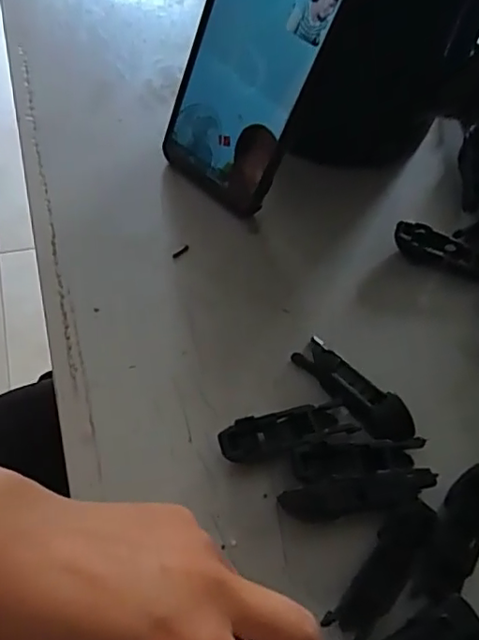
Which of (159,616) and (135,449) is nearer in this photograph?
(159,616)

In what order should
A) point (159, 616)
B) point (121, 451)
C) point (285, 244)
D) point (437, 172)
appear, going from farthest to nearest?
point (437, 172), point (285, 244), point (121, 451), point (159, 616)

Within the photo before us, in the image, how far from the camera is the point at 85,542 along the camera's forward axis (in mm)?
208

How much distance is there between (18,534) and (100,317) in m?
0.143

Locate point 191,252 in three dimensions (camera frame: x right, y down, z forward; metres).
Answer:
(-0.030, -0.041, 0.351)

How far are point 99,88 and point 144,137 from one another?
0.060 m

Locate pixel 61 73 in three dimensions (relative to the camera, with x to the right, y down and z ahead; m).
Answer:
(-0.132, -0.182, 0.415)

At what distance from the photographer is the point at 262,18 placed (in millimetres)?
296

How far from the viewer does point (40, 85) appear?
1.332ft

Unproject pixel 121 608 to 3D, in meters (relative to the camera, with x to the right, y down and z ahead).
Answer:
(-0.040, 0.096, 0.191)

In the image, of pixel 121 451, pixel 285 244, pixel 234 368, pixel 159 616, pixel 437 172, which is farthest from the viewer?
pixel 437 172

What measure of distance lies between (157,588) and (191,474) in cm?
8.9

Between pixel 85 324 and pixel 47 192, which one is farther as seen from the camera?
pixel 47 192

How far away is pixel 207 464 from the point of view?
0.289 m

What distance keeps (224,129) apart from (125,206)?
80 millimetres

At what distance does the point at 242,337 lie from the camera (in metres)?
0.329

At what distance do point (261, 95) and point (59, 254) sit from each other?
5.85 inches

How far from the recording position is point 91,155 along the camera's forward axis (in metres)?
0.388

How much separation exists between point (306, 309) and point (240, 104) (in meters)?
0.125

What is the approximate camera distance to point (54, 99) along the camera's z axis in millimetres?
405

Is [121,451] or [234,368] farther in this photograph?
[234,368]

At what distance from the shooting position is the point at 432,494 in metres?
0.281

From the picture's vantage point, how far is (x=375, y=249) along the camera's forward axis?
1.211ft
